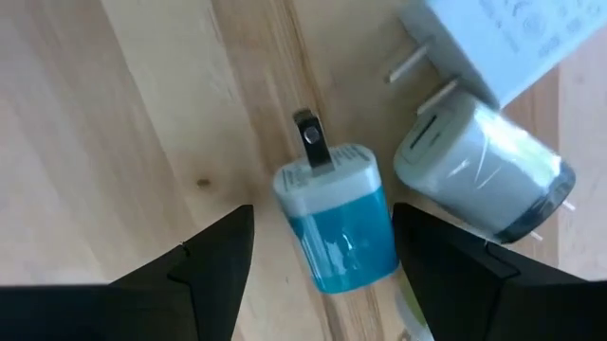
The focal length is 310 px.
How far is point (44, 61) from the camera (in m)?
0.097
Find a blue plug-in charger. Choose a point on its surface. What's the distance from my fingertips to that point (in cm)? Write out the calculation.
Where the fingertips would meet: at (331, 221), depth ≈ 10.9 cm
Blue plug-in charger: at (327, 185), depth ≈ 7.9 cm
Forward = object depth - fingertip depth = 7.9 - 10.9 = -3.0 cm
Right of the fingertips ≈ -0.4 cm
Down from the fingertips ≈ -1.4 cm
Distance = √(forward² + right² + down²) = √((-3.0)² + (-0.4)² + (-1.4)²) = 3.3 cm
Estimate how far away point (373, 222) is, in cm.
8.3
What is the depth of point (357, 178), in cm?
8.0
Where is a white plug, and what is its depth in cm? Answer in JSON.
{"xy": [494, 42], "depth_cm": 7.2}
